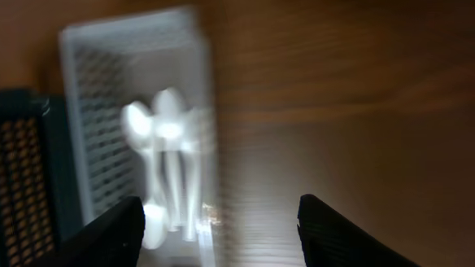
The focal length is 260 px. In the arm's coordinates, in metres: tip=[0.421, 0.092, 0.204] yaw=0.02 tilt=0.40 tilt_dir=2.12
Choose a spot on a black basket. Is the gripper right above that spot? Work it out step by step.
Black basket: at (19, 120)
Going straight down, the gripper lands at: (256, 135)
Gap right in the picture ~ -0.288 m
Gap up in the picture ~ 0.012 m
Picture right, in the arm's axes = (cos(yaw), sin(yaw)) = (cos(0.02), sin(0.02)) = (1.000, 0.020)
Picture up, in the arm's axes = (-sin(yaw), cos(yaw)) = (-0.020, 1.000)
Move = gap right * picture right + gap up * picture up = -0.288 * (1.000, 0.020) + 0.012 * (-0.020, 1.000) = (-0.288, 0.006) m
New position = tip + move = (0.421, 0.092) + (-0.288, 0.006) = (0.133, 0.098) m
Length of the move = sqrt((-0.288)**2 + 0.006**2) = 0.288 m
Lined up (within 0.02 m)? 0.288 >= 0.02, so no
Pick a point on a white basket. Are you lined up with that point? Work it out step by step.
White basket: at (134, 55)
Going straight down, the gripper lands at: (256, 135)
Gap right in the picture ~ -0.148 m
Gap up in the picture ~ 0.092 m
Picture right, in the arm's axes = (cos(yaw), sin(yaw)) = (cos(0.02), sin(0.02)) = (1.000, 0.020)
Picture up, in the arm's axes = (-sin(yaw), cos(yaw)) = (-0.020, 1.000)
Move = gap right * picture right + gap up * picture up = -0.148 * (1.000, 0.020) + 0.092 * (-0.020, 1.000) = (-0.150, 0.089) m
New position = tip + move = (0.421, 0.092) + (-0.150, 0.089) = (0.271, 0.181) m
Length of the move = sqrt((-0.150)**2 + 0.089**2) = 0.174 m
Lined up (within 0.02 m)? 0.174 >= 0.02, so no
